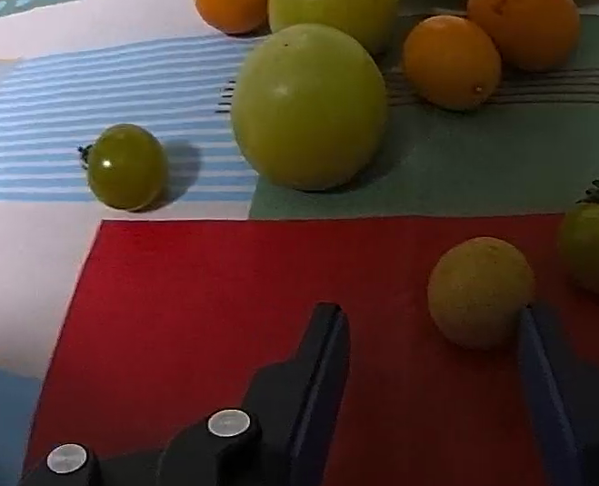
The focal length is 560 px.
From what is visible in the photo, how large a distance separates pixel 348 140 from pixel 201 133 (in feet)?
0.236

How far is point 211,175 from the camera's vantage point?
19.1 cm

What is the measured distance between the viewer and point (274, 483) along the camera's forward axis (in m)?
0.076

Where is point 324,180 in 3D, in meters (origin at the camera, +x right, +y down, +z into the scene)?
(0.007, -0.018, 0.164)

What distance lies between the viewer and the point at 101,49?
26.2 centimetres

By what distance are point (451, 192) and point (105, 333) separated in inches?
4.48

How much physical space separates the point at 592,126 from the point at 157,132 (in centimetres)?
16.1

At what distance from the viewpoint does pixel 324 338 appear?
0.359 feet

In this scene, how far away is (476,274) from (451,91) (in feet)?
0.243

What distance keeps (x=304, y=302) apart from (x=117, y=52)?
0.574 ft

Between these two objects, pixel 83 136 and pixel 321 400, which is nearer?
pixel 321 400

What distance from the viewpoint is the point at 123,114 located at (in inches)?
8.78

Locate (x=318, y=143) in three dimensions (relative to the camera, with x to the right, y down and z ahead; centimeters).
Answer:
(0.5, -2.7, 15.3)

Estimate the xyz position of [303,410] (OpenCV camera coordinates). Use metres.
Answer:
(0.000, 0.027, 0.090)

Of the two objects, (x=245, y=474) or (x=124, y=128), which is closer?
(x=245, y=474)

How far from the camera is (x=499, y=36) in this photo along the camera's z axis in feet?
0.559

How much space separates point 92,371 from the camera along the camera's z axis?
0.155 meters

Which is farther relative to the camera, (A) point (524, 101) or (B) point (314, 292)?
(A) point (524, 101)

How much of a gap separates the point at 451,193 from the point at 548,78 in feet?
0.220

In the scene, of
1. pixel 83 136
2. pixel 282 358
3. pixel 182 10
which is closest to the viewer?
pixel 282 358

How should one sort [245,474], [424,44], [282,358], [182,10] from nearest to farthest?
[245,474]
[282,358]
[424,44]
[182,10]

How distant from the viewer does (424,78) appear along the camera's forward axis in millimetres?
173

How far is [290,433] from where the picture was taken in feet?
0.277
